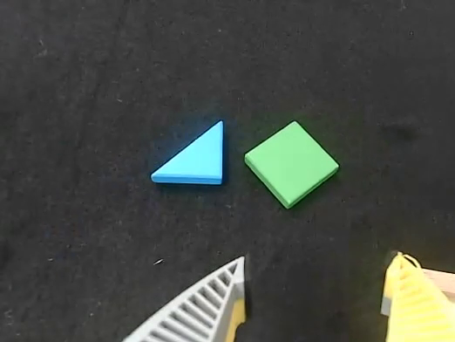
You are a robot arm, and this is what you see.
The breadth of the green square is about 35 millimetres.
Seen from the camera, the green square lies at a depth of 199 millimetres.
